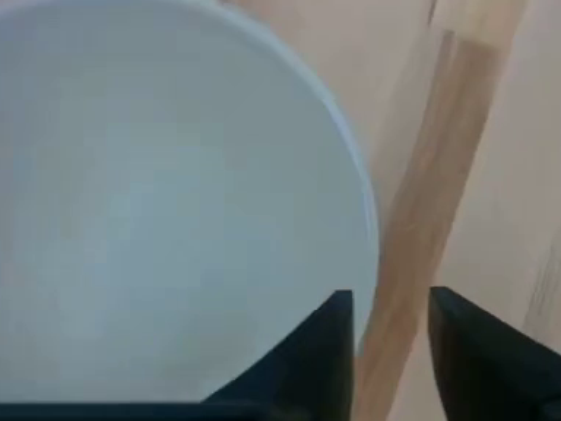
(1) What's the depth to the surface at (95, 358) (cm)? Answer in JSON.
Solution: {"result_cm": 18.0}
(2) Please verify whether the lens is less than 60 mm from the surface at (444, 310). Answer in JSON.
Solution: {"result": false}
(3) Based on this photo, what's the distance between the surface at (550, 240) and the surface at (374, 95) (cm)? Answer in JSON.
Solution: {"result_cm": 10.1}
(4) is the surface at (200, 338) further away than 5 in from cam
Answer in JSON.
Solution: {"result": true}
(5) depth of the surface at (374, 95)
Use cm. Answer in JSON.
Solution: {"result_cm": 20.7}
